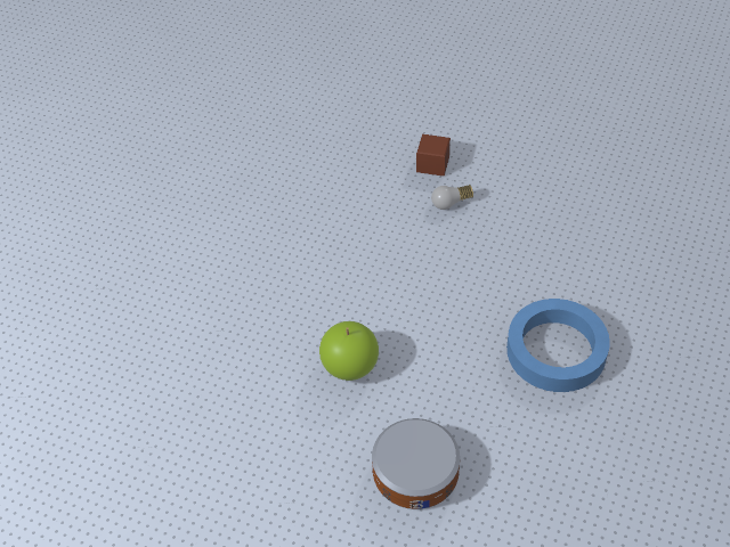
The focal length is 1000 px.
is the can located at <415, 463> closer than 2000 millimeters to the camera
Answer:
Yes.
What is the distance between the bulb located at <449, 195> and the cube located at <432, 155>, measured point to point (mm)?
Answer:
64 millimeters
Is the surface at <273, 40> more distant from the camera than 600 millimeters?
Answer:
Yes.
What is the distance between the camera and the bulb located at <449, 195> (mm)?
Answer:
Maybe 1197 millimeters.
